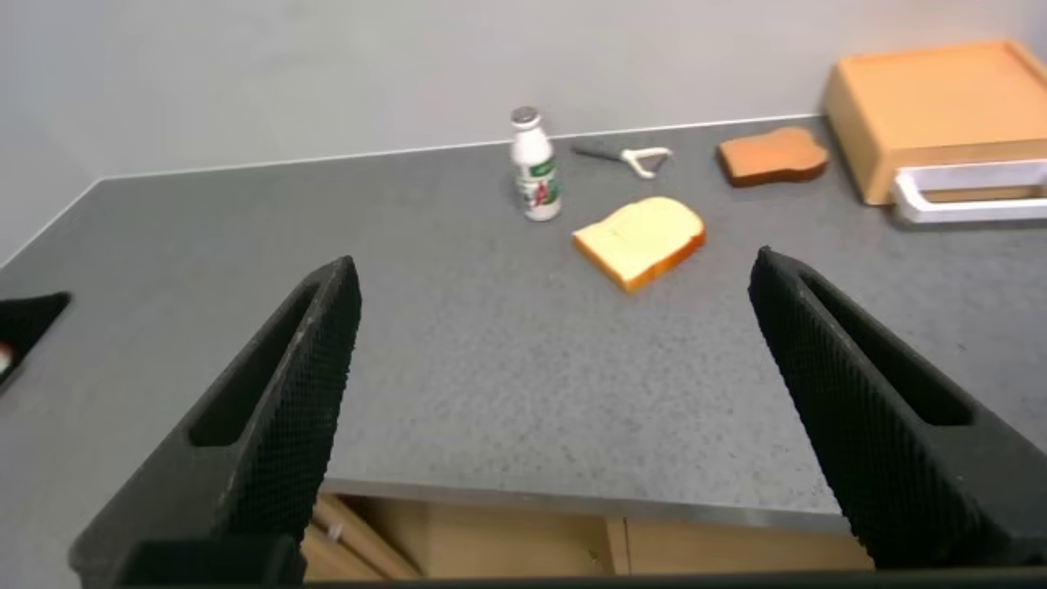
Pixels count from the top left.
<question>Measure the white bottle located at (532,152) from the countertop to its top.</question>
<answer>14.2 centimetres</answer>
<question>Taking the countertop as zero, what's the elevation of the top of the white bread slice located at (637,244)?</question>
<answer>2.1 centimetres</answer>
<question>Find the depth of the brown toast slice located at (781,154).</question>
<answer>65.9 centimetres</answer>
